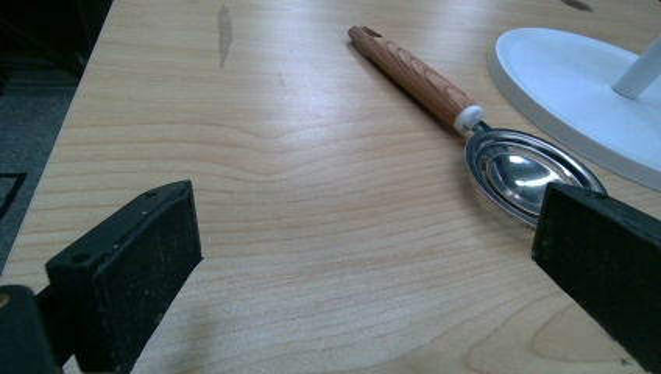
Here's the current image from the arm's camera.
Question: Pulling the handle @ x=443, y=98 toward the side edge of the photo it's farthest from: left or right?
Answer: Left

Question: Suppose the handle and a cup placed at the exact middle of the image trade positions. Which way does the cup travel, right or left?
Answer: Right

